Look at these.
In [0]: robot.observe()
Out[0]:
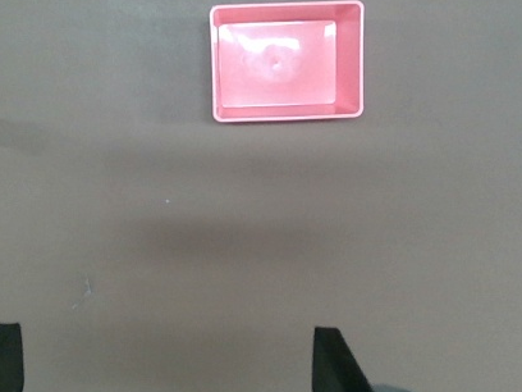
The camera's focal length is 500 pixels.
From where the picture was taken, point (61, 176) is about 537 mm away.
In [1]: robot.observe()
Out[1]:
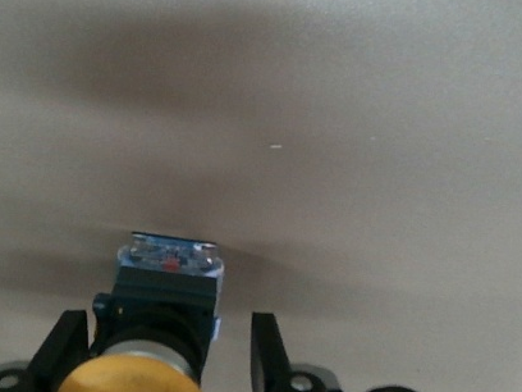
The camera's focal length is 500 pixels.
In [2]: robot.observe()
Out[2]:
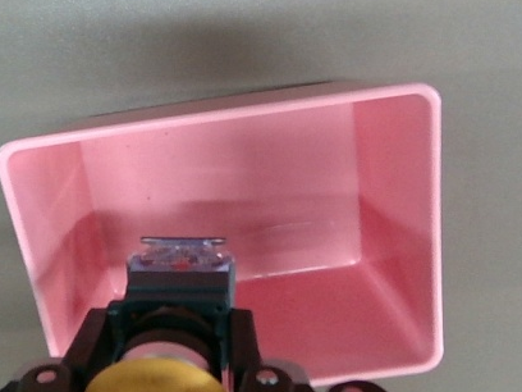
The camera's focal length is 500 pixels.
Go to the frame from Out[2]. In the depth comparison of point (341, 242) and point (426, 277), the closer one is point (426, 277).
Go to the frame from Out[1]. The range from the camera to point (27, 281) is 187 mm.
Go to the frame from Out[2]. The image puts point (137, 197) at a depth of 235 mm.
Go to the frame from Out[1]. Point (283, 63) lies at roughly 165 mm from the camera.
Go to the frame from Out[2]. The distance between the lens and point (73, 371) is 121 mm.
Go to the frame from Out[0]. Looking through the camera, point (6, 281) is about 558 mm away.
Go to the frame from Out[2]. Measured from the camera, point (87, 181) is 227 mm away.
